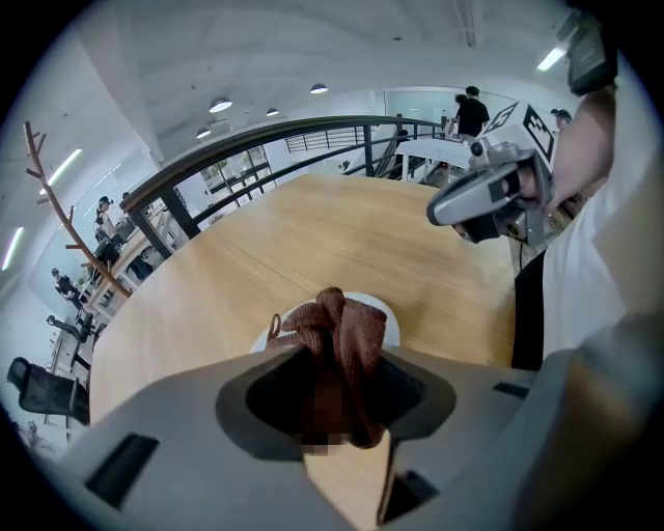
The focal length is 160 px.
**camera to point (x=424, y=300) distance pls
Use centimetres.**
18.4 cm

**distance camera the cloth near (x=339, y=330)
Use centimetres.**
9.4 cm

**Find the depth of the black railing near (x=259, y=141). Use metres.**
0.541 m

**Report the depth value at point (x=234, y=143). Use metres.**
0.474 m

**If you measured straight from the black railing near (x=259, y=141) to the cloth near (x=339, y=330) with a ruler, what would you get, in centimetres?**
80.2 cm

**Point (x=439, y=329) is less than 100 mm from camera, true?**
no

